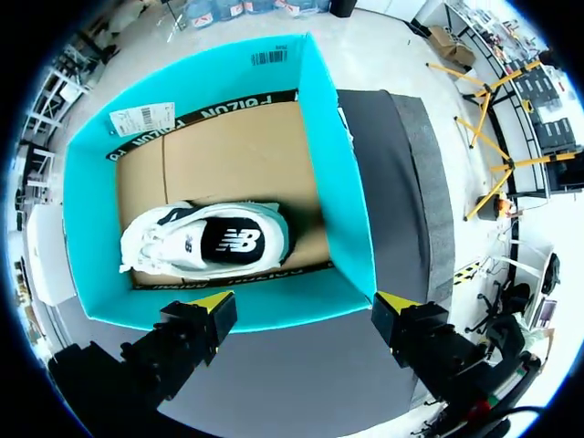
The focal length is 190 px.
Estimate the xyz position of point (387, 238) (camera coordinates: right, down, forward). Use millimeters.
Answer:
(141, 24, 307)

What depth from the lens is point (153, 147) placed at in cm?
25.1

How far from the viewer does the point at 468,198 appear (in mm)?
1176

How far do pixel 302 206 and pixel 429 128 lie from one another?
1.094 feet

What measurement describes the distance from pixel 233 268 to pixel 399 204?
281mm

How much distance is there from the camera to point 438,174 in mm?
319

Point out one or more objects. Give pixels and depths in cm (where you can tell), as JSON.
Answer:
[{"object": "teal shoebox", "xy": [328, 155], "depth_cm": 19.2}, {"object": "white shoe", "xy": [205, 241]}]

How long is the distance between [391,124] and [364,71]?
127.3 centimetres

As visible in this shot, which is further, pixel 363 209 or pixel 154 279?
pixel 154 279

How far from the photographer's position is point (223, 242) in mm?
235

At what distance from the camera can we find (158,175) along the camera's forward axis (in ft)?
0.844

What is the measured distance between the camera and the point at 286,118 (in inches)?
10.87

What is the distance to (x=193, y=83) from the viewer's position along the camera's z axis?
0.530ft

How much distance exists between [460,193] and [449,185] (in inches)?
6.16

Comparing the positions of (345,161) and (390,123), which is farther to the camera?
(390,123)

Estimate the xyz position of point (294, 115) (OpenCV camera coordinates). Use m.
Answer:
(-0.018, -0.178, 0.277)

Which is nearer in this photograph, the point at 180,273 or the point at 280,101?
the point at 180,273

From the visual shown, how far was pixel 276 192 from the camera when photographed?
0.281 meters
